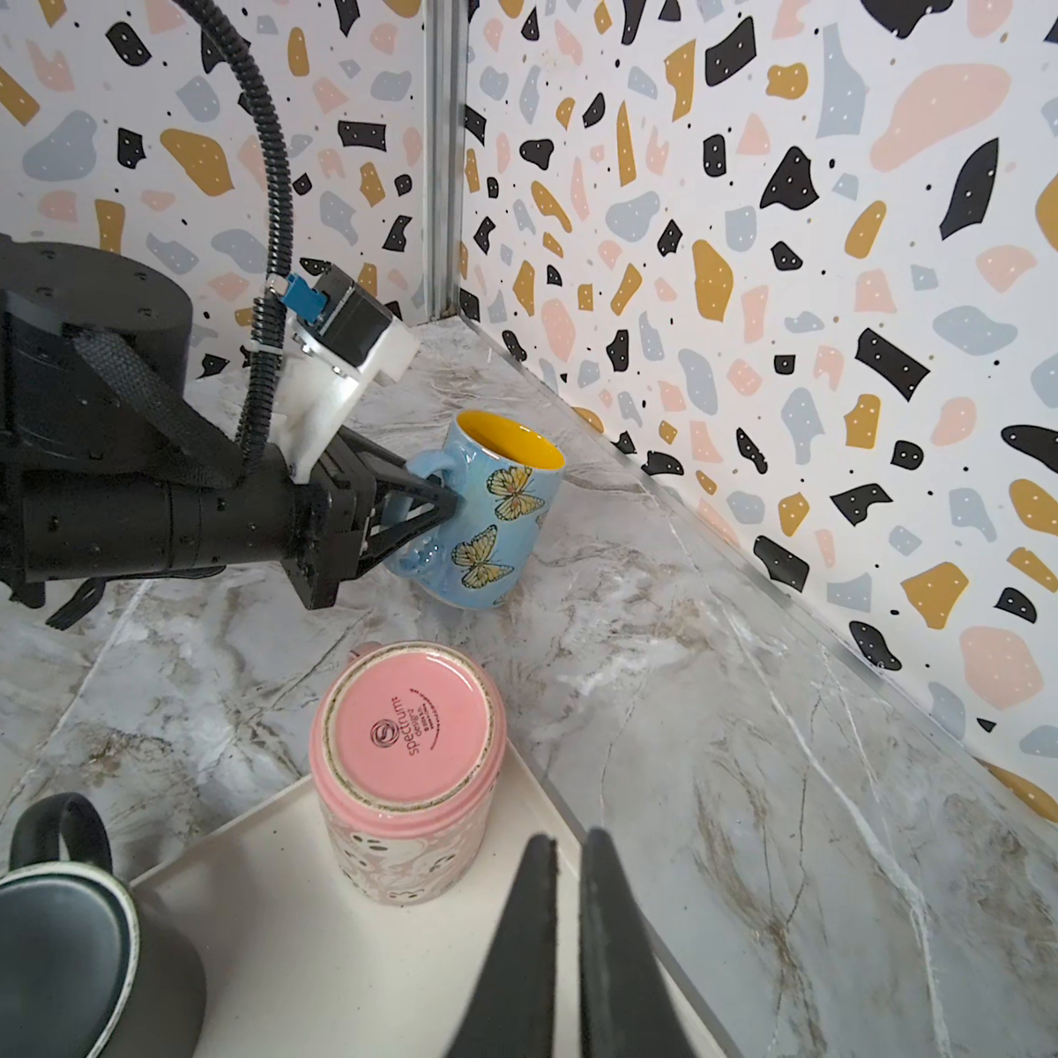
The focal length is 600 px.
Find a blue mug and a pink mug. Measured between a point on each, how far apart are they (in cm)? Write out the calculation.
Blue mug: pixel (497, 460), depth ≈ 37.1 cm
Pink mug: pixel (409, 721), depth ≈ 26.9 cm
Difference across the image ≈ 12.4 cm
Depth difference = 37.1 - 26.9 = 10.2 cm
Distance = √(difference across the image² + depth difference²) = √(12.4² + 10.2²) = 16.1 cm
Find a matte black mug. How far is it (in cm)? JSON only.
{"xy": [50, 967], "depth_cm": 21.0}
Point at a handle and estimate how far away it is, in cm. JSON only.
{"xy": [63, 817], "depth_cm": 25.4}
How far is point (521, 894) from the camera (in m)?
0.08
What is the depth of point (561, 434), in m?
0.63
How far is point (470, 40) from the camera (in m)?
0.61
